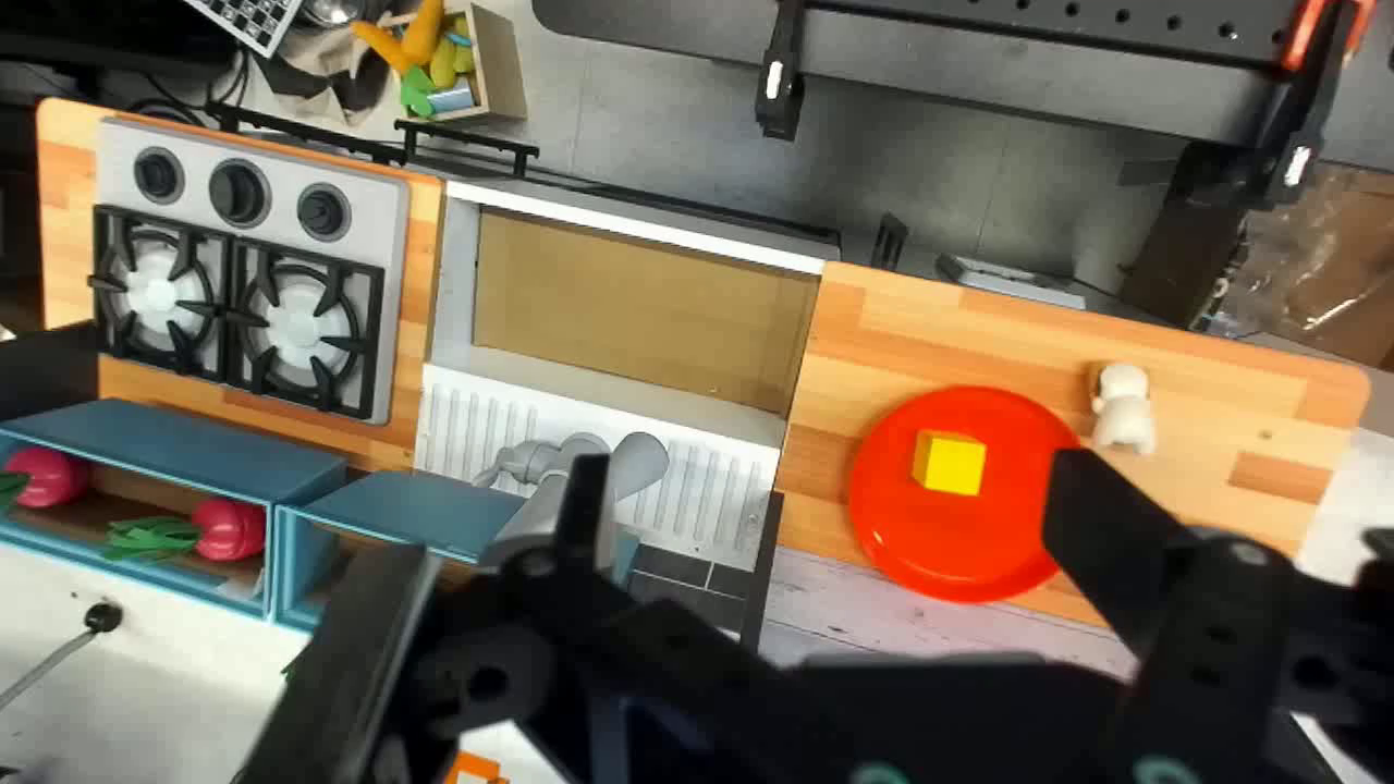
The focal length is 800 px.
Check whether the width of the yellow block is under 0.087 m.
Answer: yep
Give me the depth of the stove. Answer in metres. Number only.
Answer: 0.721
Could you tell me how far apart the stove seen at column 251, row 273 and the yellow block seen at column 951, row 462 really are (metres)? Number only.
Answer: 0.630
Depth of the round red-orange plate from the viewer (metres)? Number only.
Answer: 0.658
